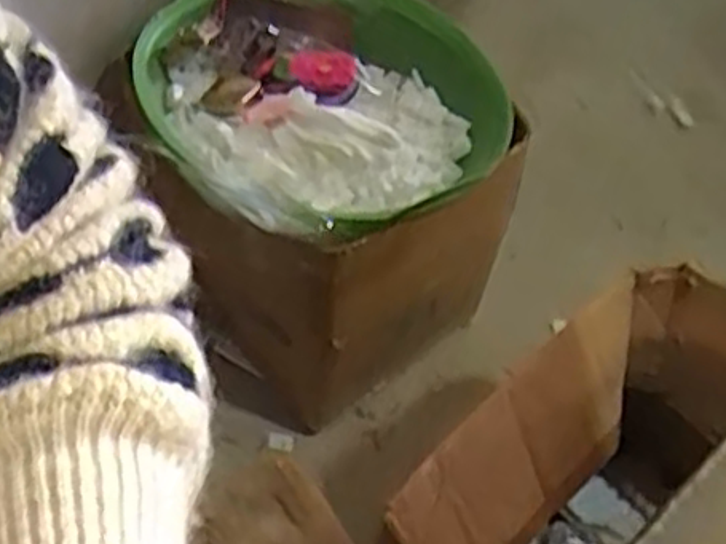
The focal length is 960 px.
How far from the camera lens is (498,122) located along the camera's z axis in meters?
1.016

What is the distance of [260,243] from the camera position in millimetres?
948

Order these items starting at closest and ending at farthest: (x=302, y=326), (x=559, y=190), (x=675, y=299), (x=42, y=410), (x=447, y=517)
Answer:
(x=42, y=410) < (x=447, y=517) < (x=675, y=299) < (x=302, y=326) < (x=559, y=190)

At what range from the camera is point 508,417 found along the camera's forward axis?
0.832 meters

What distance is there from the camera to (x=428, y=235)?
99.0 centimetres

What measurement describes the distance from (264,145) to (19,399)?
2.376 ft

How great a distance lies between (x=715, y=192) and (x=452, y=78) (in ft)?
1.657

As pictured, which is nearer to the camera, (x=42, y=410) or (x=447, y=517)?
(x=42, y=410)

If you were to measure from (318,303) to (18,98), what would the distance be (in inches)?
27.08

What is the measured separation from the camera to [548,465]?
34.24 inches

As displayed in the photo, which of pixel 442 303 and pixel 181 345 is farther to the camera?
pixel 442 303

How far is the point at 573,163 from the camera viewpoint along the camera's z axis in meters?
1.324

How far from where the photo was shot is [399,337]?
106.9cm

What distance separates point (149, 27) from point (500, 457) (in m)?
0.560

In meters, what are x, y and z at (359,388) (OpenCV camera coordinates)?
(-0.005, 0.127, 1.071)

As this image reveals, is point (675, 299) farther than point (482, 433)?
Yes

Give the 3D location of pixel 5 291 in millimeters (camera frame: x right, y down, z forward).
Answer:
(-101, 6, 266)

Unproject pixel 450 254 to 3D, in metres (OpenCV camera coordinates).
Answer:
(0.094, -0.020, 1.051)

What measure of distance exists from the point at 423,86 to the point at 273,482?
0.478 meters

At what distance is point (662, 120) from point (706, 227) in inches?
7.30

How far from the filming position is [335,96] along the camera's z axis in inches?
39.00

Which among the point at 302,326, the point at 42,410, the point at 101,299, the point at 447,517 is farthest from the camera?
the point at 302,326

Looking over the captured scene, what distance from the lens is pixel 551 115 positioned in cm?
137.2
